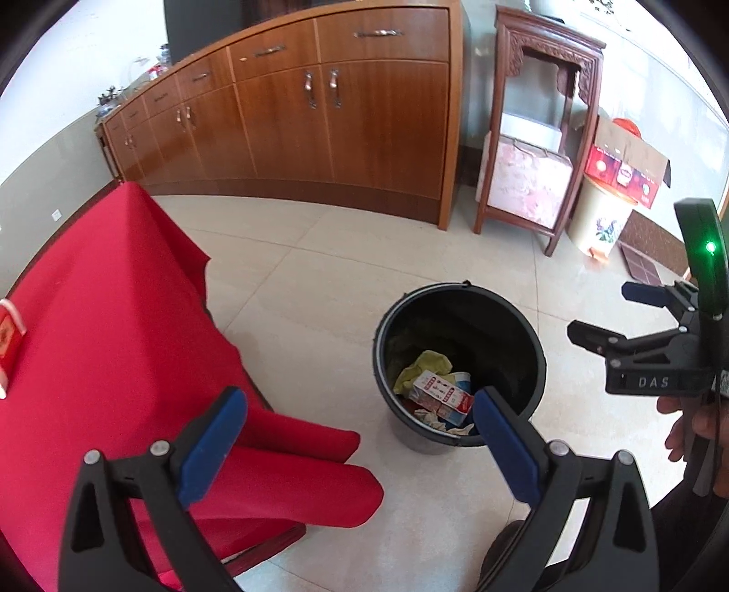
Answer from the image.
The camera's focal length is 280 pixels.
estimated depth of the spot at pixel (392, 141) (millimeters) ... 730
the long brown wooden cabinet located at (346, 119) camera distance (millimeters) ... 719
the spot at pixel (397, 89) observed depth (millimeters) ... 591
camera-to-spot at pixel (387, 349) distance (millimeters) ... 408
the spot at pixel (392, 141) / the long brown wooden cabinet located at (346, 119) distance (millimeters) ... 164
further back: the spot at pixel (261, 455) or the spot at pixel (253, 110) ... spot at pixel (253, 110)
